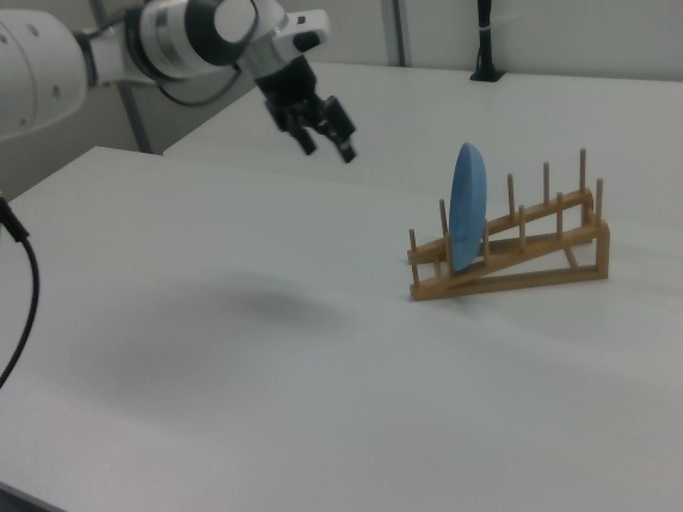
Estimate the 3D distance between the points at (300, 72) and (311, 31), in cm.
6.3
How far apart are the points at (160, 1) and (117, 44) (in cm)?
7.3
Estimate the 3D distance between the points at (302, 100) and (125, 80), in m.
0.225
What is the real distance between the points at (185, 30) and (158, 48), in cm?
5.0
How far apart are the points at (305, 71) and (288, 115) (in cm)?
7.8
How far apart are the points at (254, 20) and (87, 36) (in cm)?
18.8
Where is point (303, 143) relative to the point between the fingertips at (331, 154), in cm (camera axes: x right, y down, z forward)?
-4.2, -1.8, 1.6
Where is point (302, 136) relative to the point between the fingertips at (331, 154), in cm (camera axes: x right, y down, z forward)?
-4.3, -2.8, 1.2
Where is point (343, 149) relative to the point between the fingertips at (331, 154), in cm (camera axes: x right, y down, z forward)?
2.0, -0.2, -5.2
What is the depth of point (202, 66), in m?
0.829
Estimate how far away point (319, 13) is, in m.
0.937
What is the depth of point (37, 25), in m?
0.631
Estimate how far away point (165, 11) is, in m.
0.811
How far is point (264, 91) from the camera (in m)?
0.961
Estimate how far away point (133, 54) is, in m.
0.847
